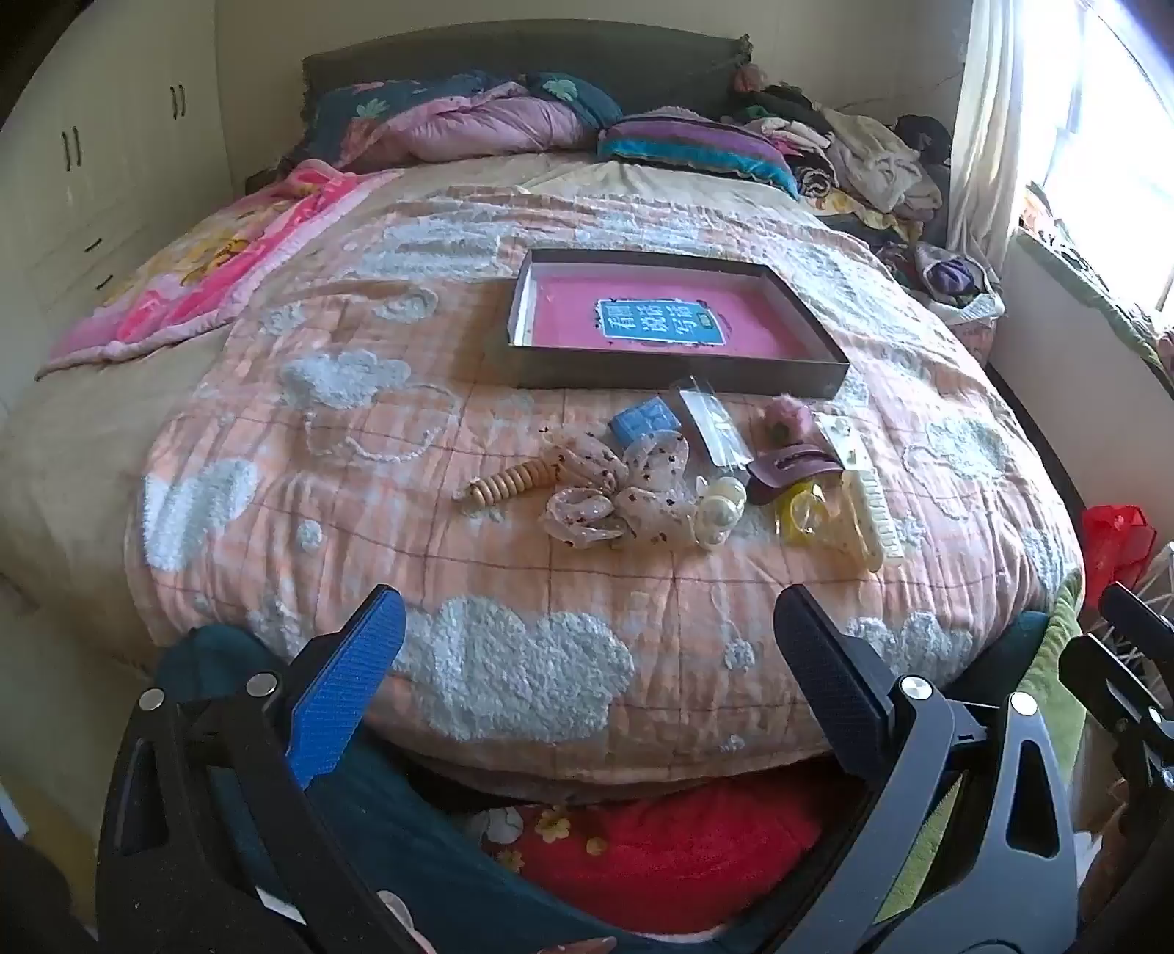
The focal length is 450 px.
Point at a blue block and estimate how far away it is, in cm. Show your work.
Position in the image: (646, 424)
Opposite edges: (611, 433), (672, 411)
Apparent size = sqrt((672 - 611)**2 + (433 - 411)**2) = 65 px
Physical size ~ 4.7 cm
Depth = focal length * physical size / apparent size = 450 * 4.7 / 65 = 32.5 cm
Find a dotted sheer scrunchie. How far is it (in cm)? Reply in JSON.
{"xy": [624, 492], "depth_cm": 26.8}
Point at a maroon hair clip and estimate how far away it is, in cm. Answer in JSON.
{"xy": [789, 466], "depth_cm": 30.0}
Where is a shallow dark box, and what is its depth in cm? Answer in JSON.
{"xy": [664, 370], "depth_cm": 34.9}
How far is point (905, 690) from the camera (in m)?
0.06
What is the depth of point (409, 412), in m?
0.33
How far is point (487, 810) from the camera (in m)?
0.27
